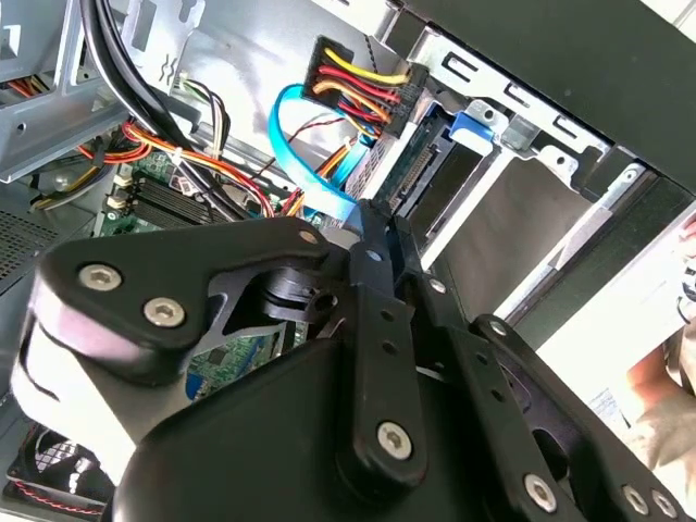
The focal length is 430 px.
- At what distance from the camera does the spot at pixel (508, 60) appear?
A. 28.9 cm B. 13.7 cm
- B.
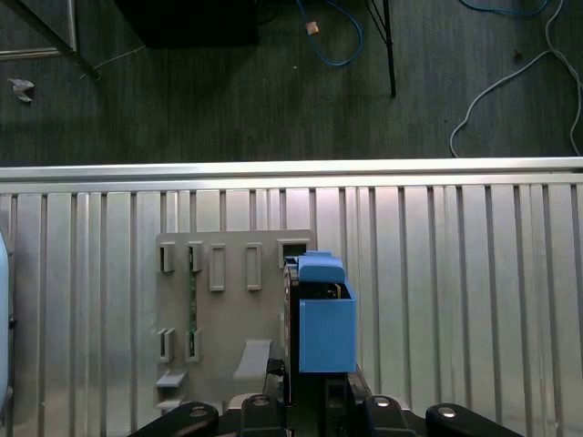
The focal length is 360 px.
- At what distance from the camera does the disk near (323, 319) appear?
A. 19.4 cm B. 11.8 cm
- B.
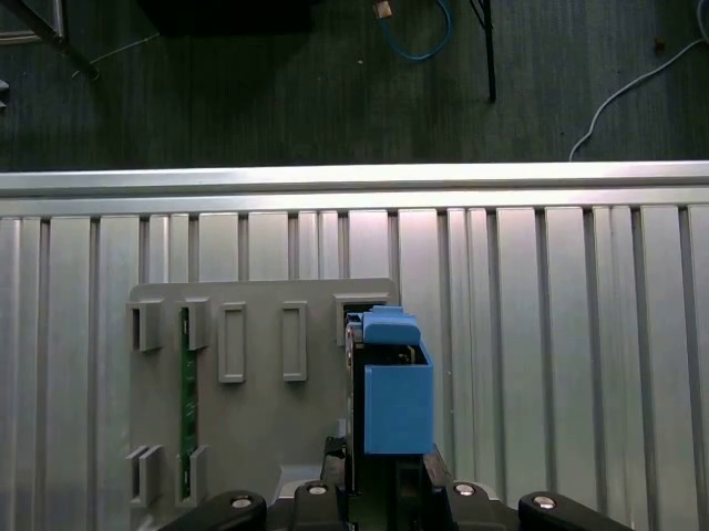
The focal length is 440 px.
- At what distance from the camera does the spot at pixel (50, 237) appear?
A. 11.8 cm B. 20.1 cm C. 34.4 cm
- C.
